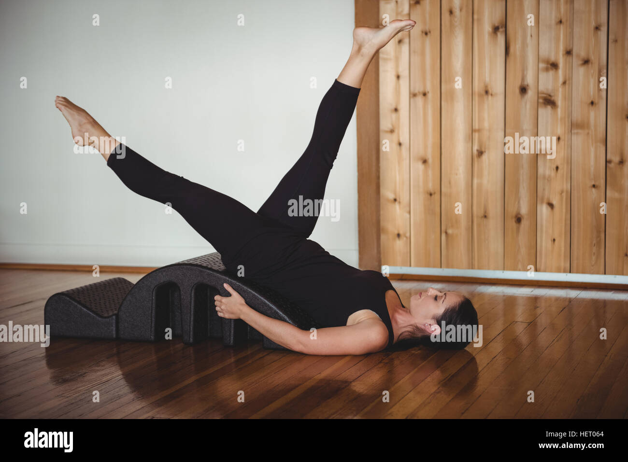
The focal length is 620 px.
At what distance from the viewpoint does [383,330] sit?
2.27m

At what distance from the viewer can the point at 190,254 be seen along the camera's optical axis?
14.6 feet

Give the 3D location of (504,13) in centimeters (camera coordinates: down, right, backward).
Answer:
(-129, 113, -369)

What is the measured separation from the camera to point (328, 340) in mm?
2318

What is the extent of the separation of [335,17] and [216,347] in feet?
7.90

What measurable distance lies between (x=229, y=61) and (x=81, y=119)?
188 centimetres

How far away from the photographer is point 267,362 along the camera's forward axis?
2.40m

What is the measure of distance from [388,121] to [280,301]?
192cm

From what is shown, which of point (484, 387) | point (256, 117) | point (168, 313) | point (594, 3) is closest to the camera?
point (484, 387)

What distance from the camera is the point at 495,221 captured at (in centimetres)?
384

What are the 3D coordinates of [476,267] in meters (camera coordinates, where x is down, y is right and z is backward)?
(0.23, 1.02, -3.92)

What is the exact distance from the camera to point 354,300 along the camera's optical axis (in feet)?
7.86

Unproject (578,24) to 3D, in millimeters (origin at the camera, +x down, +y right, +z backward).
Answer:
(-1179, 1508, -3555)

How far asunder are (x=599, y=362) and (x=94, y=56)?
3.90 m

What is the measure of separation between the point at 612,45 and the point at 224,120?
2.47 meters

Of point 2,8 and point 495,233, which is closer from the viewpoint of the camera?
point 495,233

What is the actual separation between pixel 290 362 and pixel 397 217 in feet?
6.17

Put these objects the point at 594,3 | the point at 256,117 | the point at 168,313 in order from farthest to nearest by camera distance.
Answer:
the point at 256,117 > the point at 594,3 > the point at 168,313

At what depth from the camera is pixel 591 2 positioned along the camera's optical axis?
3.52 metres

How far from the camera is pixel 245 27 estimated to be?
4234mm

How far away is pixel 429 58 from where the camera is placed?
3873mm

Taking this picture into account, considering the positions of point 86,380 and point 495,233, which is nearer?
point 86,380

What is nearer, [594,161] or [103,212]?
[594,161]
